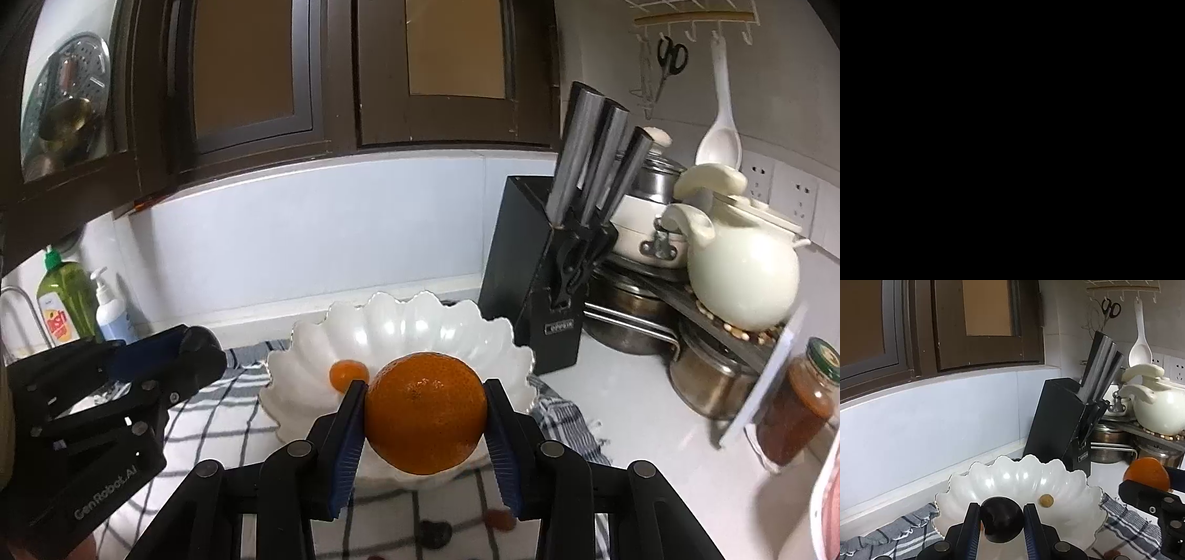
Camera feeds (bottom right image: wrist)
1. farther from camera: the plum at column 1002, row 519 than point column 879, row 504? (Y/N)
N
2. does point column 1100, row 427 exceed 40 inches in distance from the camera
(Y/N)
N
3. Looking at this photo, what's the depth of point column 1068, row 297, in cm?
roughly 55 centimetres
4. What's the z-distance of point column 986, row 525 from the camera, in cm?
roughly 10 centimetres
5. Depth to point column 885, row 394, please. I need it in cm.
roughly 31 centimetres
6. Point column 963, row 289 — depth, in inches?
roughly 17 inches
